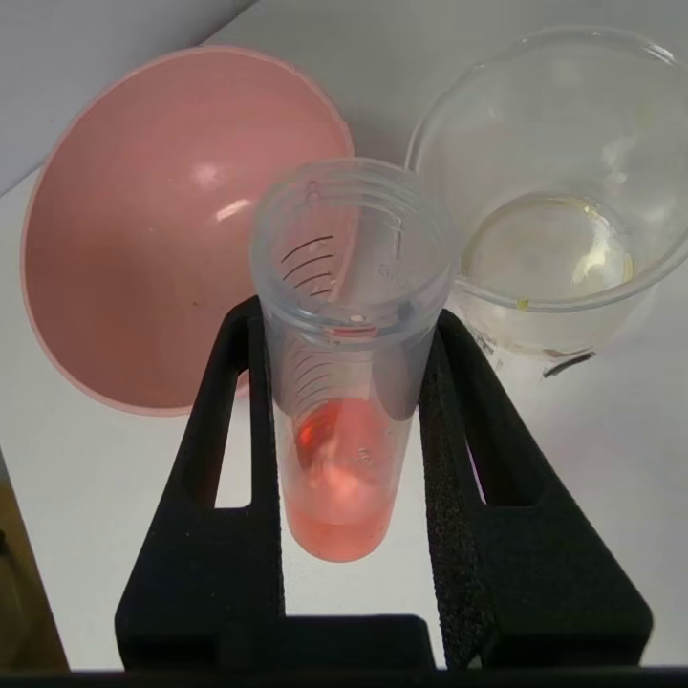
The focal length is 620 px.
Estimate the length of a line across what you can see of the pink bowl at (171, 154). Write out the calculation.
Actual size ≈ 14.9 cm
Opposite edges: (62, 372), (263, 55)
Size in pixels = sqrt((263 - 62)^2 + (372 - 55)^2) = 375 px
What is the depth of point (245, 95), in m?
0.262
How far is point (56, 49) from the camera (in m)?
0.307
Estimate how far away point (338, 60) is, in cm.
31.4
